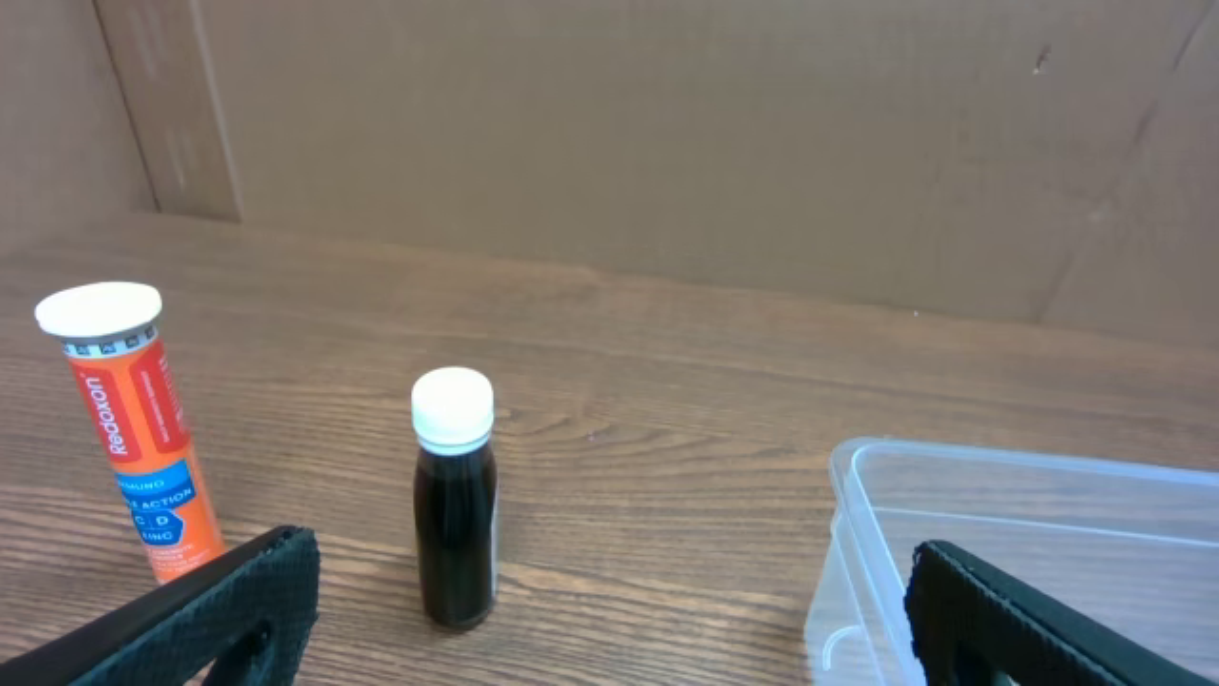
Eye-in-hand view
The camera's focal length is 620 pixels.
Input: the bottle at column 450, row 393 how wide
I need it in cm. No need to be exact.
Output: Close to 3 cm.
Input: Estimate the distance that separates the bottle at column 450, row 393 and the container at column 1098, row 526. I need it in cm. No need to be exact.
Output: That's roughly 27 cm.
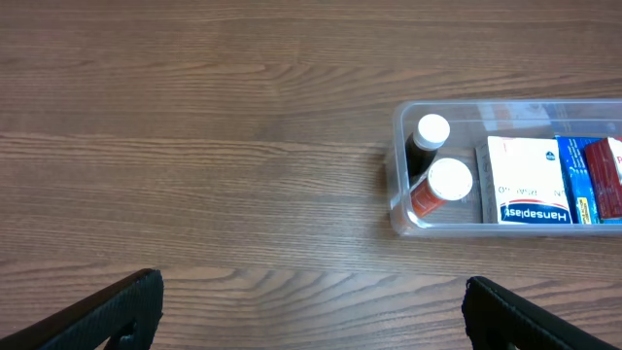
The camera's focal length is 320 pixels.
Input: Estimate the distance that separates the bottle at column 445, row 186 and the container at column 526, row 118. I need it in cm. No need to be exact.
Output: That's roughly 18 cm.
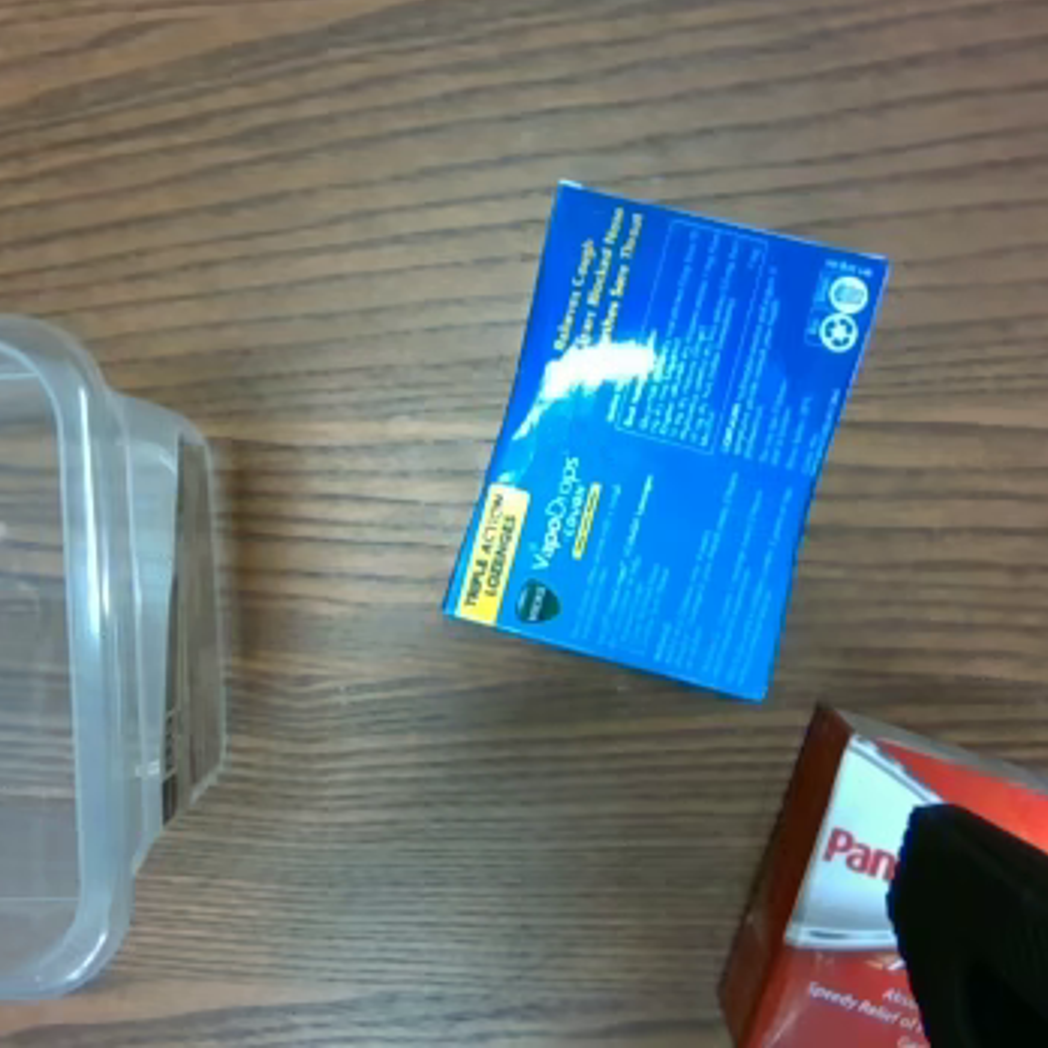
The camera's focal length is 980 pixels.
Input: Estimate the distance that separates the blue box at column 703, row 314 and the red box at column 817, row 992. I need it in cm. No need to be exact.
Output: That's roughly 17 cm.
